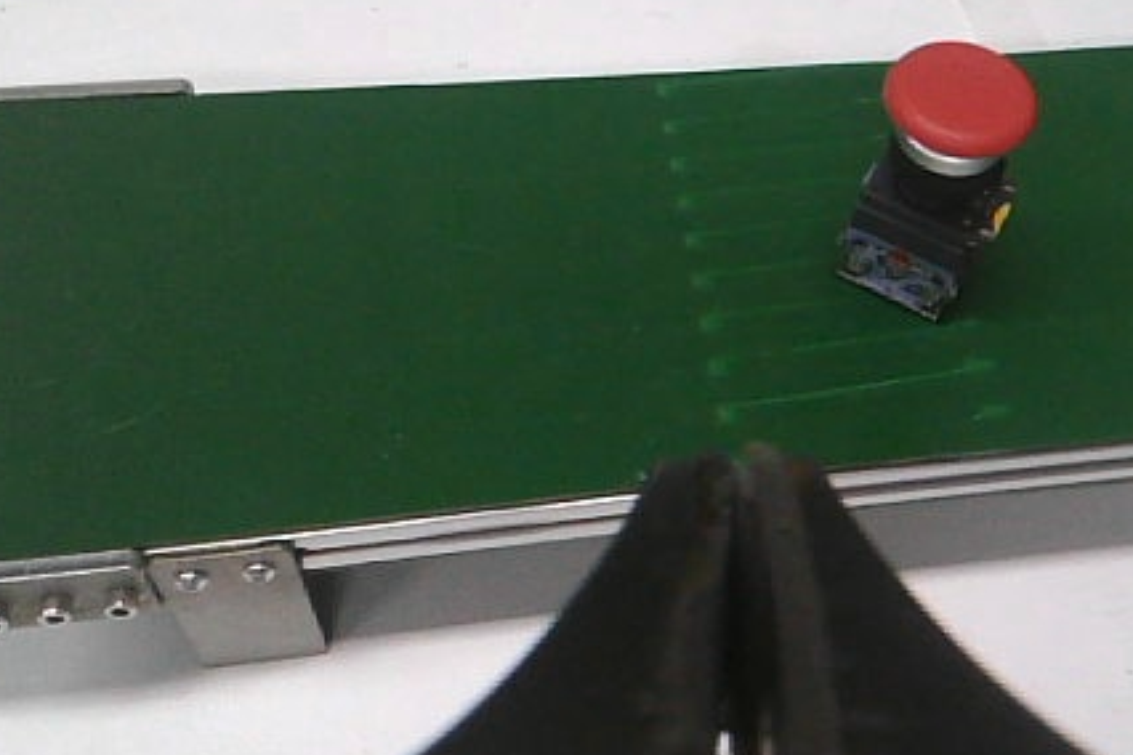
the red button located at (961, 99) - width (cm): 3.8
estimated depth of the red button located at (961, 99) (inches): 12.8
